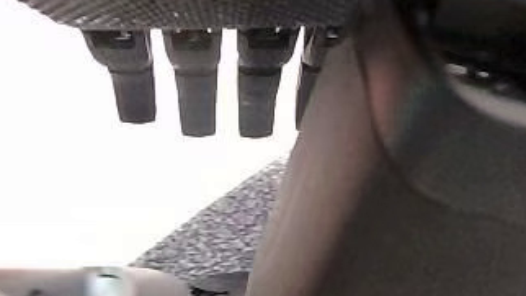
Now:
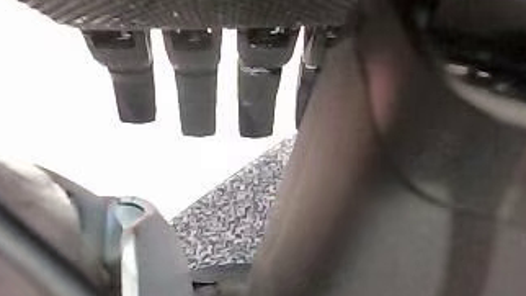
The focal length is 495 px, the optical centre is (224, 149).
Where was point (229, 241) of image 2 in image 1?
[238, 249]
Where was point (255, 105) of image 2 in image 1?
on the gripper
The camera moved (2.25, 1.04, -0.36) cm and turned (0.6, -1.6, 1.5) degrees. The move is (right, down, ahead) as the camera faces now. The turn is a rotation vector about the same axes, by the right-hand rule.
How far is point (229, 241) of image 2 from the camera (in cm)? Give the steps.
In image 1: (238, 249)
Lens distortion: small
Corrected for the turn = (238, 249) rotated by (-0.6, 1.6, -1.5) degrees = (255, 254)
Parallax in x = 255 - 229 = 26 px
Pixels from centre = 255 - 224 = 31 px
Depth = (focal length * move right - pixels from centre * move ahead) / parallax = (495 * 2.25 - 31 * (-0.36)) / 26 = (1113.75 - (-11.16)) / 26 = 1124.91 / 26 = 43.3 cm
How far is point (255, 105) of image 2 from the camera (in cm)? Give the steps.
In image 1: it moves with the camera, so can't triangulate
Depth by eye ≈ 16.3 cm
